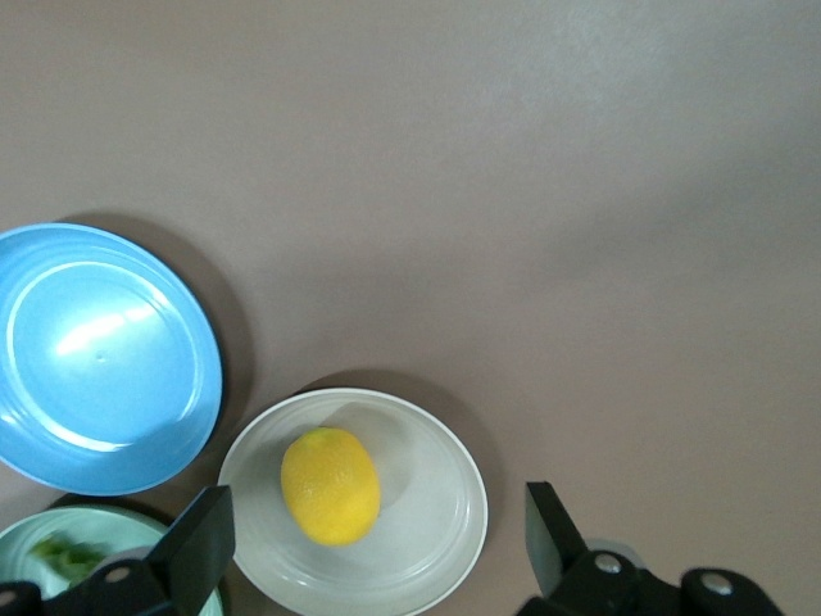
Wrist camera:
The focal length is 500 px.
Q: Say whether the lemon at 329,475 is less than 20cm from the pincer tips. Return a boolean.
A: True
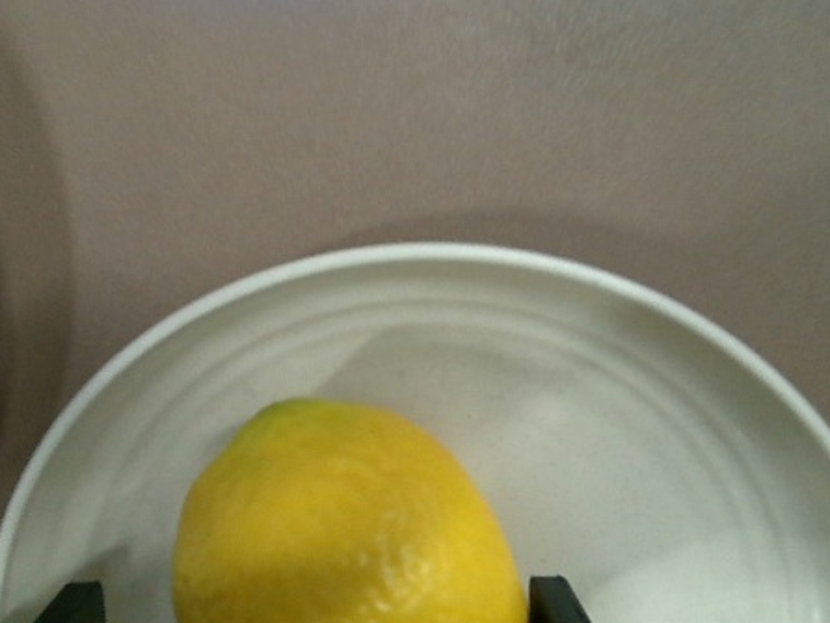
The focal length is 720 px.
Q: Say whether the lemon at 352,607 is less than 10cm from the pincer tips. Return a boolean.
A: True
